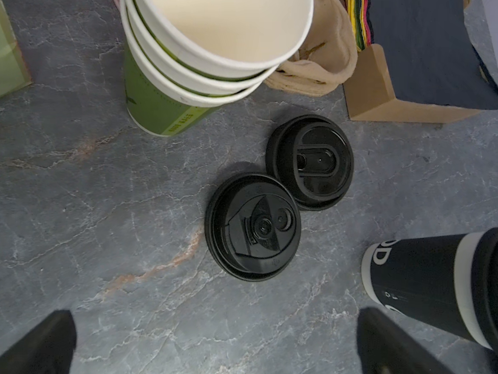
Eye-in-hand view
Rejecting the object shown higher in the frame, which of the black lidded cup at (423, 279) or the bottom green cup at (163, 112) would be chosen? the black lidded cup
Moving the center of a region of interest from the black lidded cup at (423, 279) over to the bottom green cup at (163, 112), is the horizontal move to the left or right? left
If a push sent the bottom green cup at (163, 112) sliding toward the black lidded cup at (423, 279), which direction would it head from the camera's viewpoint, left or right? right
